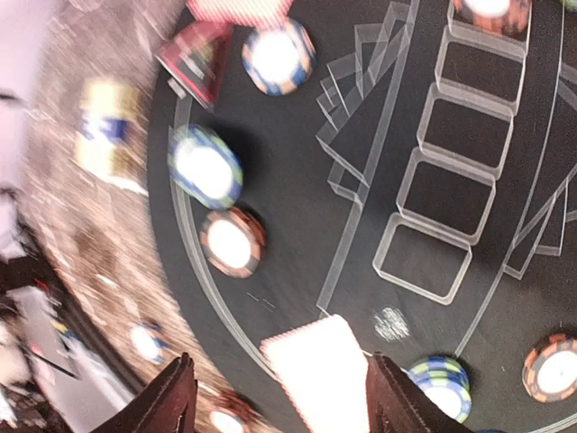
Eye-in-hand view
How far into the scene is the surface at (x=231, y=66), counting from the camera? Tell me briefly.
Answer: Maybe 19.8 cm.
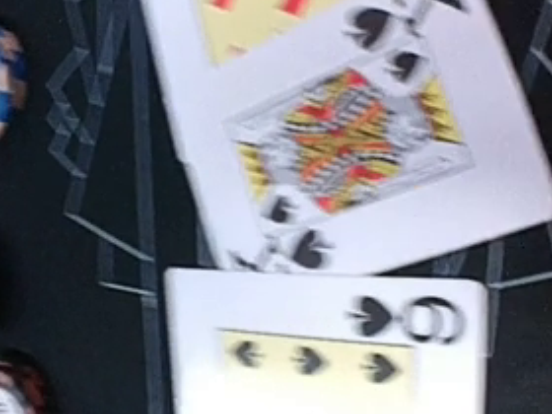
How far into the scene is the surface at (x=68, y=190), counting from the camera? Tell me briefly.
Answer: Maybe 20.8 cm.
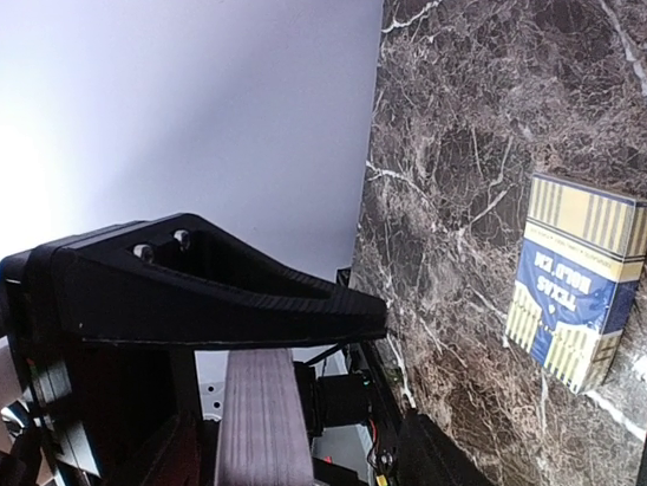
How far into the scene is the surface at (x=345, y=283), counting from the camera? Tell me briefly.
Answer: Maybe 59.9 cm.
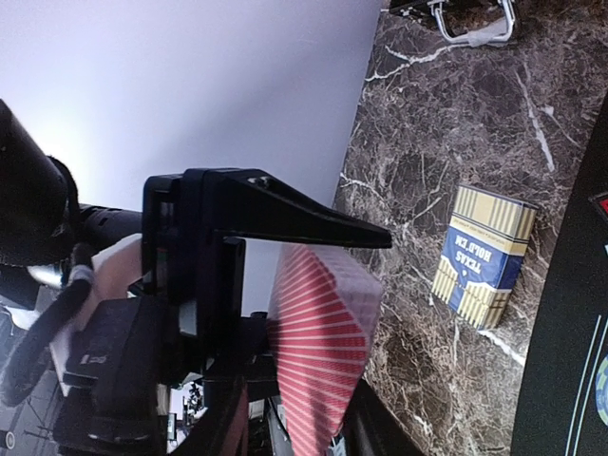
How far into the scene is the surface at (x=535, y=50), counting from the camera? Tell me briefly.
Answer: Maybe 16.5 cm.
